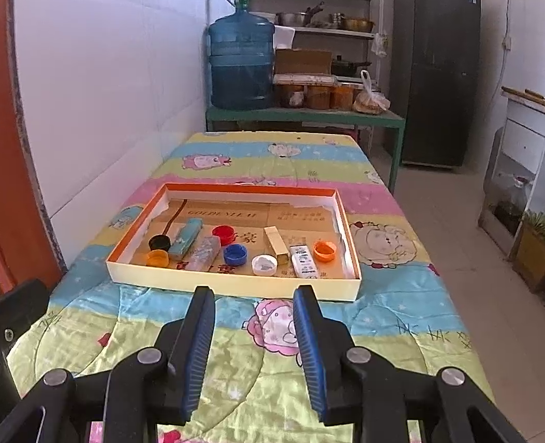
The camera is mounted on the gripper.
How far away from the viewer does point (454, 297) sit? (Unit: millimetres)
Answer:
1065 millimetres.
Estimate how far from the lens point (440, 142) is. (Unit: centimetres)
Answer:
208.8 centimetres.
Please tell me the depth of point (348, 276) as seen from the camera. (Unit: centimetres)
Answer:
38.3 centimetres.
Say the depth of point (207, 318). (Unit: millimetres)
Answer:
104 millimetres.
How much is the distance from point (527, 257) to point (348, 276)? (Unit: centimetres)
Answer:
122.9 centimetres.
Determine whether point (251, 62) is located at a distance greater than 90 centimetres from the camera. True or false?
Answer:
True.
